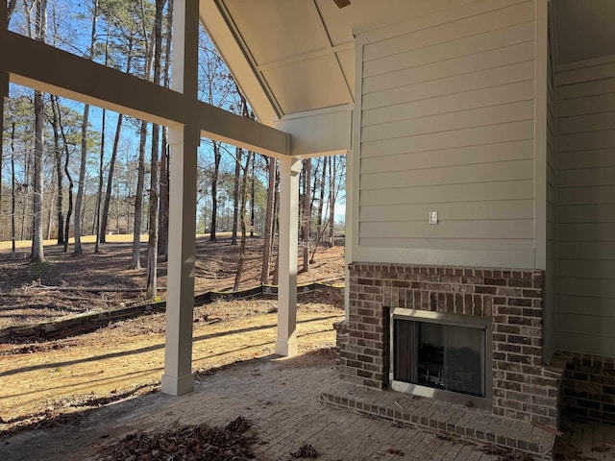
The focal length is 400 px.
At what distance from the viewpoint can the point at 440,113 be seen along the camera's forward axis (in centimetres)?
368

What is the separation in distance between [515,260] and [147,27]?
1174 centimetres

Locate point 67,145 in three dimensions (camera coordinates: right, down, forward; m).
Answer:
(-8.15, -2.89, 13.68)

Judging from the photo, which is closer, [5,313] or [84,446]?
[84,446]

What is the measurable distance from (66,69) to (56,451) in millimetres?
2806

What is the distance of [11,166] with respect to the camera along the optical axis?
13.7 m

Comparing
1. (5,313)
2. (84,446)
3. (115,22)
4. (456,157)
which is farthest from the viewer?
(115,22)

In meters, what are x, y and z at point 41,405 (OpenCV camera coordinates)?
(-2.57, 1.70, 3.90)

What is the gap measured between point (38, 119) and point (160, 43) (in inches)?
153

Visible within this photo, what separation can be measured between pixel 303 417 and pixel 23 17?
11.5 meters

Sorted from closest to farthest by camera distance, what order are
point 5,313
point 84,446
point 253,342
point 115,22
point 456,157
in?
point 84,446 < point 456,157 < point 253,342 < point 5,313 < point 115,22

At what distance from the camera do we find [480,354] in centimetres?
341

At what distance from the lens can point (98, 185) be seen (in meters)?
16.5

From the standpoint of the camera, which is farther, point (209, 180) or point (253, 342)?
point (209, 180)

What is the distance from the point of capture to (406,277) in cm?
369

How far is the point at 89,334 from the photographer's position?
23.6ft

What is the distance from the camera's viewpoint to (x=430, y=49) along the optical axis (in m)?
3.76

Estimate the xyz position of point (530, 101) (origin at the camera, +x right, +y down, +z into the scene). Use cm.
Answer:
(181, -105, 327)

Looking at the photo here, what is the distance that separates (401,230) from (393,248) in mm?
191

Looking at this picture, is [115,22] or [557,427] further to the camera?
[115,22]

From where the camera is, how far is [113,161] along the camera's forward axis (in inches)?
587

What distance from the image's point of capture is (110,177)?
14.7 metres

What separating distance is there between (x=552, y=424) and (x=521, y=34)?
3097 mm
